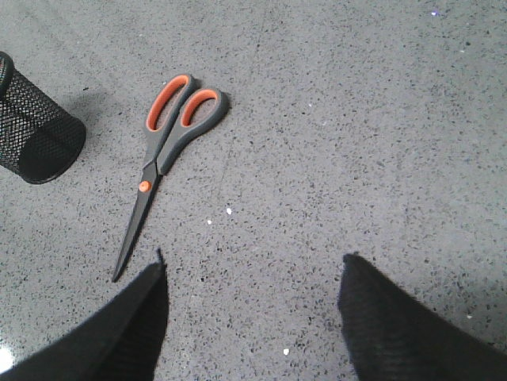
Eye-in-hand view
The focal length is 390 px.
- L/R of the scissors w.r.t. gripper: Left
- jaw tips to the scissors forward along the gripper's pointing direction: 24 centimetres
